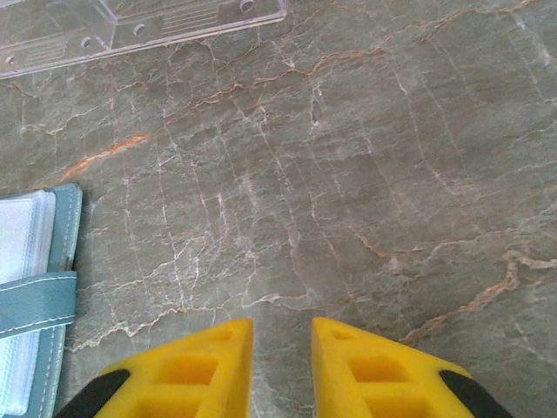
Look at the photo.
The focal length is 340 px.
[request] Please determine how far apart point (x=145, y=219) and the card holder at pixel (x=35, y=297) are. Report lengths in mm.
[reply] Best guess: 51 mm.
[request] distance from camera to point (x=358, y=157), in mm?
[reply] 124 mm.
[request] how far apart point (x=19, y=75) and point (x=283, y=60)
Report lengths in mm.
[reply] Roughly 172 mm.
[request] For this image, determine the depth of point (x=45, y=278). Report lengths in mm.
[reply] Estimated at 137 mm.
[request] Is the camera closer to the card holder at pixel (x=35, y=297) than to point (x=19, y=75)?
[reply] yep
